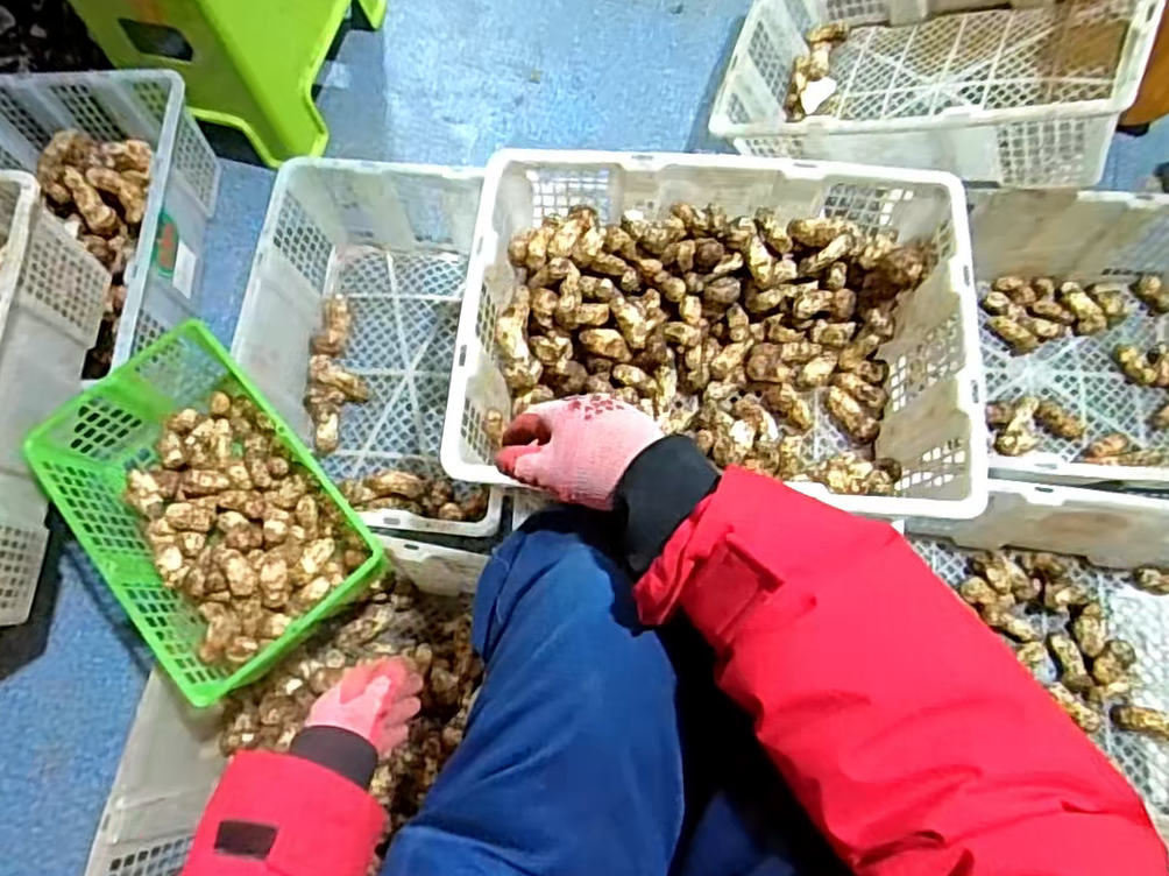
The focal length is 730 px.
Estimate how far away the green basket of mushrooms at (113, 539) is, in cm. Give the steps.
Edges: (101, 380), (299, 643)
Actual size ≈ 33.7 cm
Size in pixels = √((299 − 101)² + (643 − 380)²) = 329 px
Distance = focal length × actual size ÷ size in pixels = 730 × 33.7 ÷ 329 = 74.8 cm
